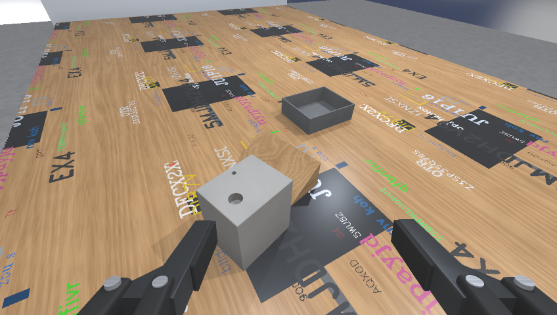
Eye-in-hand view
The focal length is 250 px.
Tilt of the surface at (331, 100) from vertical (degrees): 0
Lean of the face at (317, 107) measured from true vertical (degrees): 90
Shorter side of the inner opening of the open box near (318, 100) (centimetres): 7
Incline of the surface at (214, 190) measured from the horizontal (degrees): 0
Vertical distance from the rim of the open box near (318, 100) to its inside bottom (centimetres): 3
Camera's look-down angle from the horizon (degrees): 41
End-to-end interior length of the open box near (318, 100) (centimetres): 9
